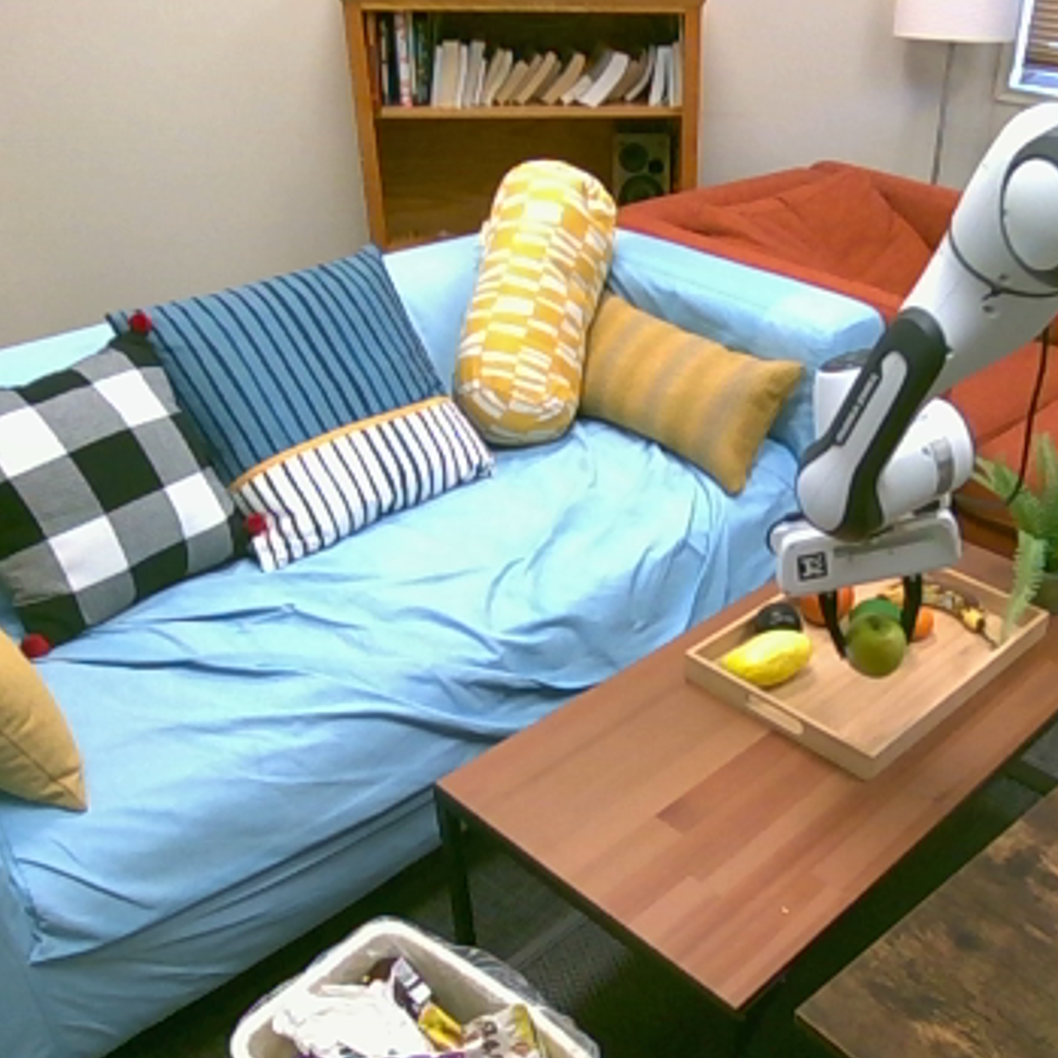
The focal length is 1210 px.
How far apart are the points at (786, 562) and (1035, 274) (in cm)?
45.0
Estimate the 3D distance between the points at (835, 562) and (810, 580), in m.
0.032
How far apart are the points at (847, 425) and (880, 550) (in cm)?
26.0
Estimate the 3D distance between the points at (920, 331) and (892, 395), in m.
0.060
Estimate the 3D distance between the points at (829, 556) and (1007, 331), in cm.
38.5
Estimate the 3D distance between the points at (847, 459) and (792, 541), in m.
0.213
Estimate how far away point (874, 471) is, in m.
1.048
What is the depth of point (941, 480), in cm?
112.0
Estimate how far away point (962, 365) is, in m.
0.961
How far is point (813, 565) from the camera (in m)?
1.284
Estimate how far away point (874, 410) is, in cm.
101.7
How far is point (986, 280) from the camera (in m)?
0.916
